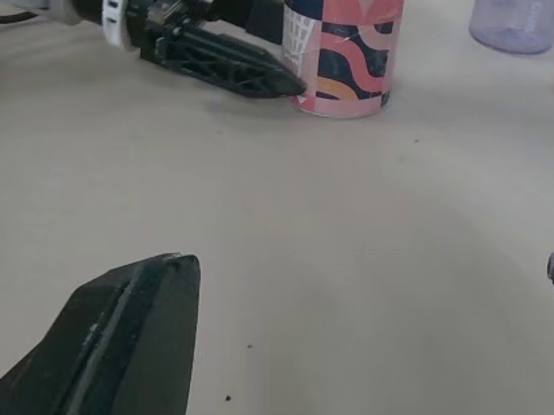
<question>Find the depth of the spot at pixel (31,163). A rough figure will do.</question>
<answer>About 0.24 meters</answer>
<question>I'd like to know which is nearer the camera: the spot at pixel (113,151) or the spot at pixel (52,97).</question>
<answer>The spot at pixel (113,151)</answer>
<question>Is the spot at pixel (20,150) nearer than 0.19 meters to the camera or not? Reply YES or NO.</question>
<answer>NO</answer>
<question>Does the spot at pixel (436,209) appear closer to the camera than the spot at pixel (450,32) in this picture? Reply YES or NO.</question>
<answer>YES</answer>
